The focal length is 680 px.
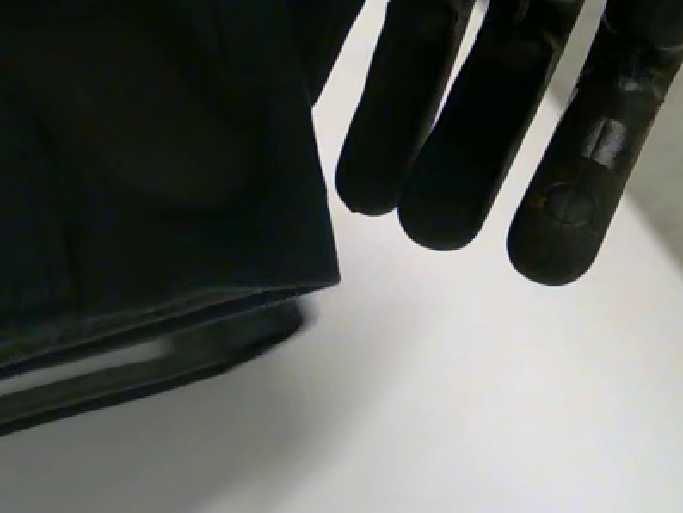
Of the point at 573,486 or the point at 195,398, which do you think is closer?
the point at 195,398

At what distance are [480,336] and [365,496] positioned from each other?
0.12 m

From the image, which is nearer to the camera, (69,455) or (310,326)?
(69,455)

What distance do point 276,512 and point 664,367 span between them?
33.1cm

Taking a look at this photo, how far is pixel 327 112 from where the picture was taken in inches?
15.36

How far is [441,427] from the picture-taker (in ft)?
0.92

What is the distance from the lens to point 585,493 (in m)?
0.32

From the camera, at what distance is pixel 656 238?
1.915 ft

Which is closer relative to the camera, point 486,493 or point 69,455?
point 69,455

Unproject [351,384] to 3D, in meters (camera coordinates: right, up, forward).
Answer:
(0.004, -0.050, 0.263)

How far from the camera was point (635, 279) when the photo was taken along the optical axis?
1.637ft

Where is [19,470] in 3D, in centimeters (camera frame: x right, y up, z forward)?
(-8.5, -5.7, 17.8)

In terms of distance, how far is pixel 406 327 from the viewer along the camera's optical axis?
299 mm

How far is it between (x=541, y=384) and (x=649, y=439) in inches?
3.73

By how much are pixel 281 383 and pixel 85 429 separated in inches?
2.82

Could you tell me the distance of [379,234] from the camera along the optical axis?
12.65 inches

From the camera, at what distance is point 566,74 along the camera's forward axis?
1.970 ft

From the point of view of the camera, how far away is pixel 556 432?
0.33m

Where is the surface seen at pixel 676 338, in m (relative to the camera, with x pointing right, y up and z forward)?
(0.244, -0.059, 0.488)

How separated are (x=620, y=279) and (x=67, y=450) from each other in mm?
400

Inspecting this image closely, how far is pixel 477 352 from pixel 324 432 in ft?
0.35
